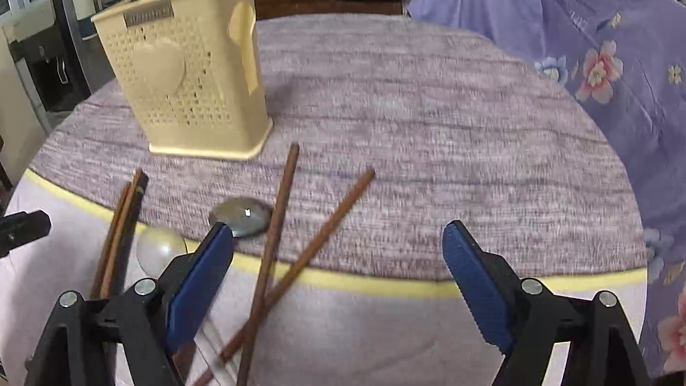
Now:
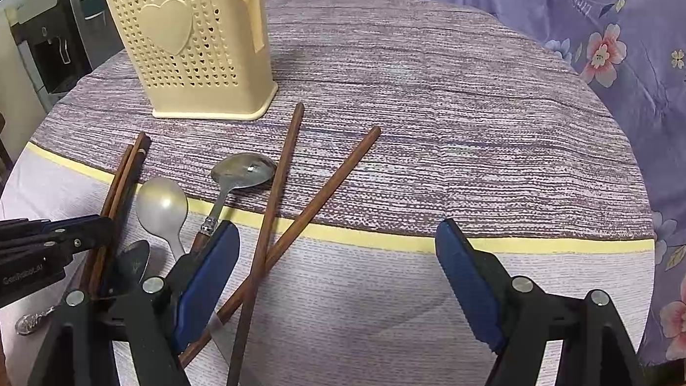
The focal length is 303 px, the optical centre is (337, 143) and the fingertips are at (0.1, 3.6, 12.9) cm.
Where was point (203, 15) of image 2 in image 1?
[196, 58]
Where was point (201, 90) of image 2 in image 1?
[197, 128]
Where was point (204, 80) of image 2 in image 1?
[199, 119]
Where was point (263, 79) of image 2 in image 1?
[257, 119]
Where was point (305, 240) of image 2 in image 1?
[301, 285]
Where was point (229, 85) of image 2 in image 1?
[224, 124]
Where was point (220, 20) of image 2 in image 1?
[212, 63]
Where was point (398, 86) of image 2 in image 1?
[392, 122]
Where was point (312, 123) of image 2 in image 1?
[307, 163]
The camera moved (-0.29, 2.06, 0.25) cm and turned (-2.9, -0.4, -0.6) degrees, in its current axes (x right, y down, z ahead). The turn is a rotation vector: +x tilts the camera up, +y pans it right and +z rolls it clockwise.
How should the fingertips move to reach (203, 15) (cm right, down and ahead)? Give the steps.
In image 1: (196, 58)
Lens distortion: too large to triangulate
Depth by eye ≈ 19.5 cm
Right of the camera ≈ -9.9 cm
Down from the camera ≈ -9.4 cm
Offset = (right, down, depth) − fingertips = (-9.9, -9.4, 19.5) − (0.1, 3.6, 12.9) = (-10.0, -13.0, 6.6) cm
Is that point where the fingertips would close? no
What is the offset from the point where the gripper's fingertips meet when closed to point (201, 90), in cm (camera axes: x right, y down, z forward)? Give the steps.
In image 1: (197, 128)
Lens distortion: too large to triangulate
Depth by eye ≈ 24.7 cm
Right of the camera ≈ -12.0 cm
Down from the camera ≈ -4.7 cm
Offset = (right, down, depth) − fingertips = (-12.0, -4.7, 24.7) − (0.1, 3.6, 12.9) = (-12.1, -8.3, 11.8) cm
Is that point where the fingertips would close? no
